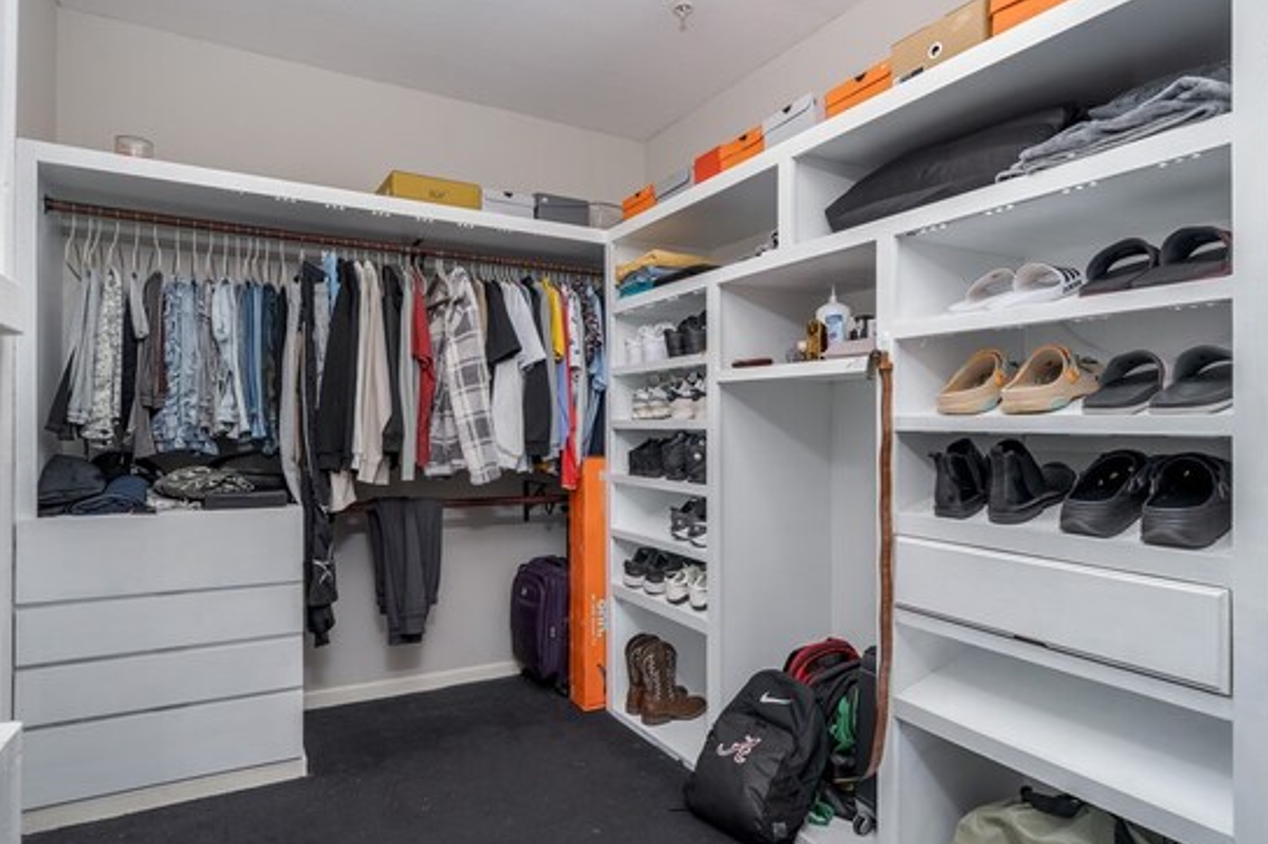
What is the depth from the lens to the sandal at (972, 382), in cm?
156.4
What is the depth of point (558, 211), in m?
2.928
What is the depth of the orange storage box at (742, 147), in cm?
223.6
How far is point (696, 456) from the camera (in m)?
2.422
